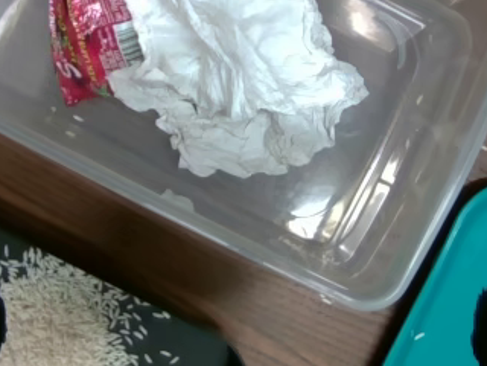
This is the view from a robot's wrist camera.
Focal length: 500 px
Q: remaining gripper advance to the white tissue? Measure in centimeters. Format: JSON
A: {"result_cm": 20.0}
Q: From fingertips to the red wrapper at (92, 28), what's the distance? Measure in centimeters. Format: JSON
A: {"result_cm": 24.0}
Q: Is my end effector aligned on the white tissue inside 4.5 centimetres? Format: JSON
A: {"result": true}
